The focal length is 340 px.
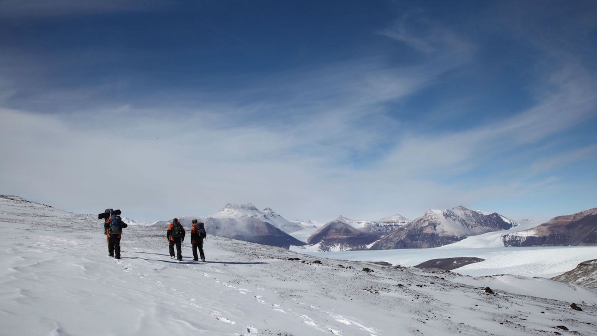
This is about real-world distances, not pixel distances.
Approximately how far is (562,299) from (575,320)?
404 inches

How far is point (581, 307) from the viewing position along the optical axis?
57.9ft

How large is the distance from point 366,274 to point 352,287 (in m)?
4.93

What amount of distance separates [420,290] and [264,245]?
2315cm

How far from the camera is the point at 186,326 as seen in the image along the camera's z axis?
6.49 meters

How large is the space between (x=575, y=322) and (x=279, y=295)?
1144cm

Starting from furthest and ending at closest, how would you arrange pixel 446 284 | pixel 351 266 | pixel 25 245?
1. pixel 351 266
2. pixel 446 284
3. pixel 25 245

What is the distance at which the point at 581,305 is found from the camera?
18.5m

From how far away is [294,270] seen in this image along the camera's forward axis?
19.2 metres

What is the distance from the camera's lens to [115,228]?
59.2 feet

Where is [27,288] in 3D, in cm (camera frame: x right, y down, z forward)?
(-575, 255, 722)

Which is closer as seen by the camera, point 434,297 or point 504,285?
point 434,297

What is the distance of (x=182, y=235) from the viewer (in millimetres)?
20906

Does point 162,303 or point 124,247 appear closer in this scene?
point 162,303

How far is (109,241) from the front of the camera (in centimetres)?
1780

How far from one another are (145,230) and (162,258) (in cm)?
2399

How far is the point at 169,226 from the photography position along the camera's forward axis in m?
21.4

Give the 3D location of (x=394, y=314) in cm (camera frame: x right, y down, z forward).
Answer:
(326, 496, 1152)

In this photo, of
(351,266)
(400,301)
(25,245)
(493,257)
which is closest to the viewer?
(400,301)

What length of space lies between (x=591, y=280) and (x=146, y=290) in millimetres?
39149

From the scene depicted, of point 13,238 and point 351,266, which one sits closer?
point 13,238

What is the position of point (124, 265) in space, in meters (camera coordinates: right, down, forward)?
(-7.66, 4.29, 15.00)

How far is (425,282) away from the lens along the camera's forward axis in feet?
66.9
